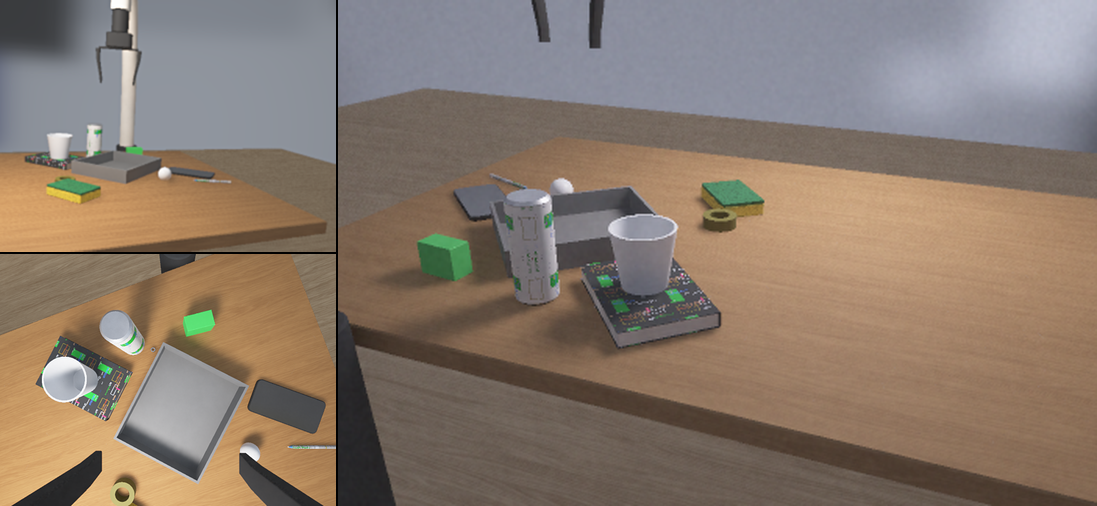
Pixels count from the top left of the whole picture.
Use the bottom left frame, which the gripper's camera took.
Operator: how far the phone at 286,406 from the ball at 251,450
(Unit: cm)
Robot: 12.8 cm.
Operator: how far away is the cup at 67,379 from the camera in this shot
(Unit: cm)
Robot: 37.9 cm.
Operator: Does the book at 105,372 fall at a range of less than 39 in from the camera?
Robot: Yes.
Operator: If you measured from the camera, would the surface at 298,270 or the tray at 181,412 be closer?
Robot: The tray at 181,412.
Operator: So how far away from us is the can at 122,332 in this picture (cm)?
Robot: 28.1 cm.
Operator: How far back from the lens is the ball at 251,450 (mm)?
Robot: 368 mm.
